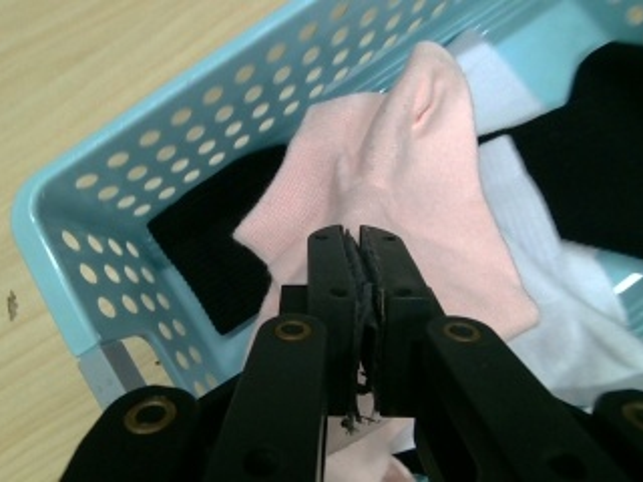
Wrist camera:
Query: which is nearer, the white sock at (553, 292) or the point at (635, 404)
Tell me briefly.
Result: The point at (635, 404) sits closer.
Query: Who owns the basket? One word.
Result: Unknown
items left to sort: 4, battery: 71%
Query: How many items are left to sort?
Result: 4 items
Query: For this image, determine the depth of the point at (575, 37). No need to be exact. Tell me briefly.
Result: About 24cm from the camera.
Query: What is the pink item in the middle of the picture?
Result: It is a sock.
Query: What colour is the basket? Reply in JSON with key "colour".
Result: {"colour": "light blue"}
